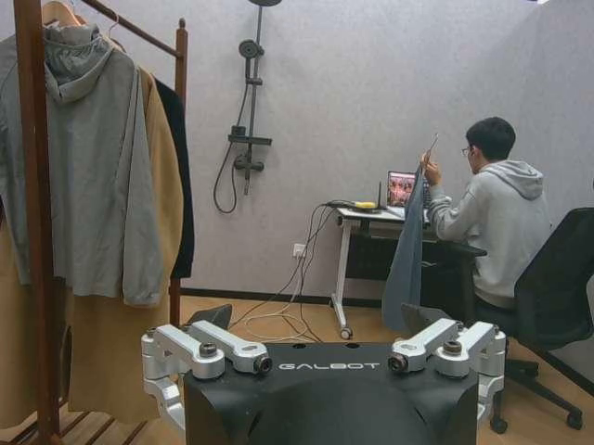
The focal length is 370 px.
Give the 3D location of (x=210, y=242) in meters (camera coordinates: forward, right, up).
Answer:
(2.514, -0.607, -0.101)

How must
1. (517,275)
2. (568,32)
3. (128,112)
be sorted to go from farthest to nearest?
(568,32)
(517,275)
(128,112)

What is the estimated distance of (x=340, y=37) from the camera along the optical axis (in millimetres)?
2319

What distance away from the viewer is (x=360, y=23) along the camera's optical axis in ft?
7.583

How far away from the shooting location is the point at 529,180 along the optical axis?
151.3 centimetres

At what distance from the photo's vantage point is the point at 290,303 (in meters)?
2.614

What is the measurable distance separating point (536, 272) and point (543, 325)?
0.262m

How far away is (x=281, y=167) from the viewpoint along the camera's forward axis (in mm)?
2450

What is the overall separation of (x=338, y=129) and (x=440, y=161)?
73.2cm

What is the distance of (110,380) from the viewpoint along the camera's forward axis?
1059 millimetres

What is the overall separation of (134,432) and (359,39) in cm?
241.8

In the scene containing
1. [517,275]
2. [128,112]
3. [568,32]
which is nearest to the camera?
[128,112]

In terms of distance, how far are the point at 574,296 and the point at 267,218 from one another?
1.723 m

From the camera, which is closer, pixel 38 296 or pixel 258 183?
pixel 38 296

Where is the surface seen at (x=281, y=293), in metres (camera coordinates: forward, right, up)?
(2.612, -0.121, -0.469)

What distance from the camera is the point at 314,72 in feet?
7.712

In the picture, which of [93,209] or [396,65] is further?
[396,65]

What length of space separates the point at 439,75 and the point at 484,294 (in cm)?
154.0

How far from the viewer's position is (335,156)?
2458 mm

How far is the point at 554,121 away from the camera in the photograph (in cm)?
215.8

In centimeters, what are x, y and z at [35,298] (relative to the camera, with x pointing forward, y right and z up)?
(104.6, -75.9, -20.3)

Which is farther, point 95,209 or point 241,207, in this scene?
point 241,207

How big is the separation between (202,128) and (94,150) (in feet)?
4.981
